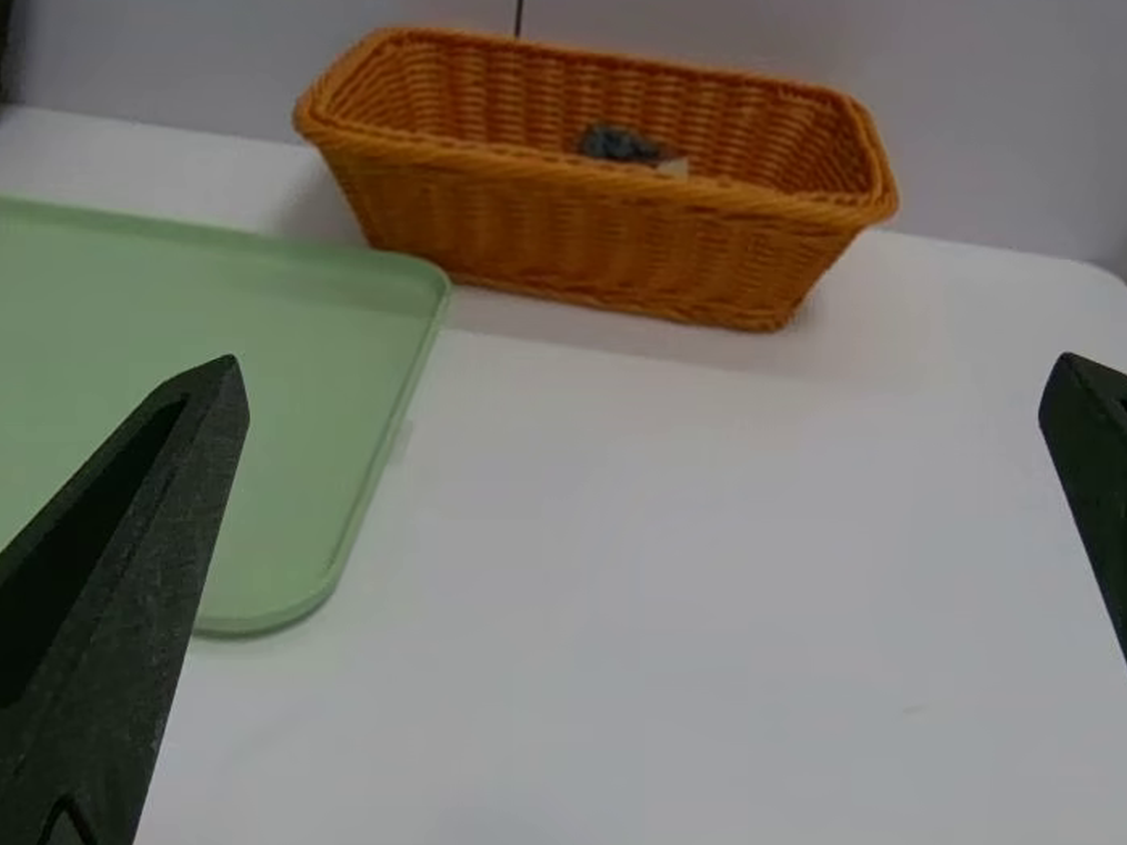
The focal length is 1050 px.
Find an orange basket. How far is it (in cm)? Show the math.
Location: (681, 236)
Endpoints: (305, 136), (876, 221)
Span in pixels = √((876 − 305)² + (221 − 136)²) = 577 px
Physical span ≈ 26.3 cm
Depth = focal length × physical span ÷ span in pixels = 1050 × 26.3 ÷ 577 = 47.9 cm
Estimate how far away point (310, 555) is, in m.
0.369
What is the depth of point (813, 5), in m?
0.606
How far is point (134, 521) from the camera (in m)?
0.091
